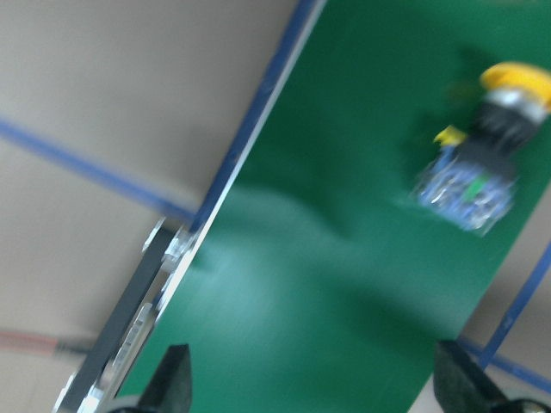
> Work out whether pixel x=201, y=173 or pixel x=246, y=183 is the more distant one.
pixel x=201, y=173
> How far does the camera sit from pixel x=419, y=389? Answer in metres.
0.226 metres
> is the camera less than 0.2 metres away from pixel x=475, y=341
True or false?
false
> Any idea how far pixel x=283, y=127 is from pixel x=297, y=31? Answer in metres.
0.102 metres
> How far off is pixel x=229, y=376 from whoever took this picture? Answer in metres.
0.221 metres
